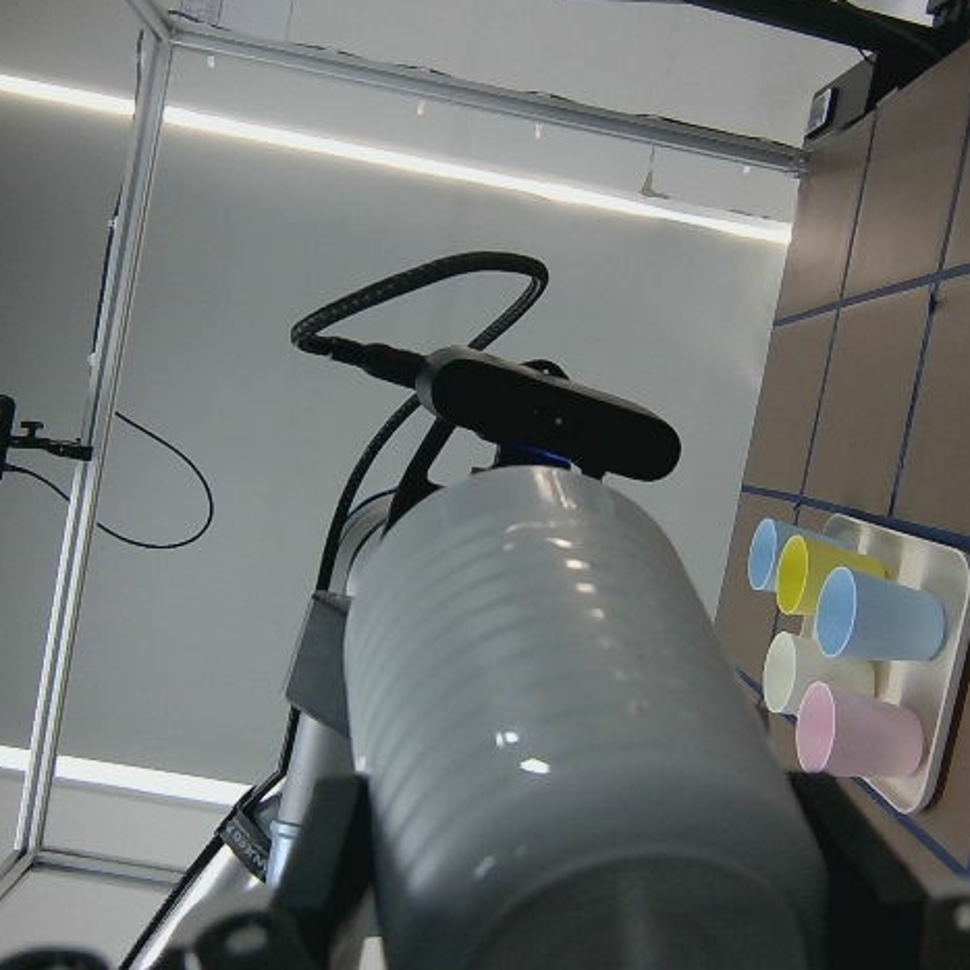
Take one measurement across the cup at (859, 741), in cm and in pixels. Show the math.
True span ~ 6.3 cm
Endpoints: (855, 775), (865, 697)
Span in pixels = sqrt((865 - 855)**2 + (775 - 697)**2) = 79 px
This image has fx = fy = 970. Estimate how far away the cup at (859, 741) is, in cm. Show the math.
Distance = focal length * true span / span in pixels = 970 * 6.3 / 79 = 77.4 cm
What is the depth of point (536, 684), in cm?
12.5
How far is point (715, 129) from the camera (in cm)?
138.1
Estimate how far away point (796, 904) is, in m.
0.116
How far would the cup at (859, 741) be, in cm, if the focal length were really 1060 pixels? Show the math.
Distance = focal length * true span / span in pixels = 1060 * 6.3 / 79 = 84.5 cm
